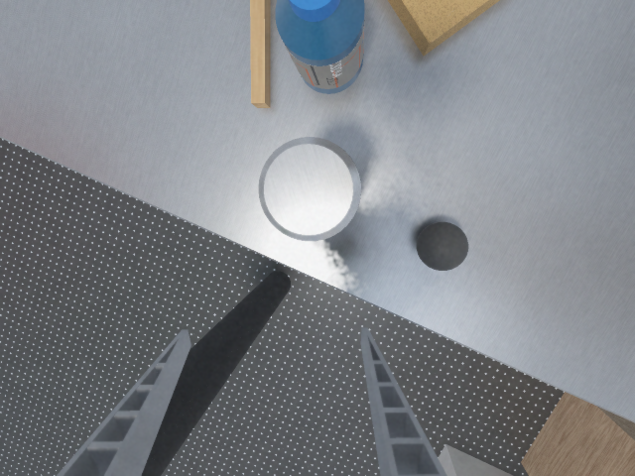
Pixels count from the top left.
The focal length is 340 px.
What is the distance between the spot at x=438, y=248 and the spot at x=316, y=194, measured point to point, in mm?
132 millimetres
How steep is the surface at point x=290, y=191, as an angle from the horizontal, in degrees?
0°
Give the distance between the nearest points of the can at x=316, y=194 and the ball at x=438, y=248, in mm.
57 millimetres
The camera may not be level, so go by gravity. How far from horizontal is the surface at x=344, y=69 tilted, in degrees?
90°
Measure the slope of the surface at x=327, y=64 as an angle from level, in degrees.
90°
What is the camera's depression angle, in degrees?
79°
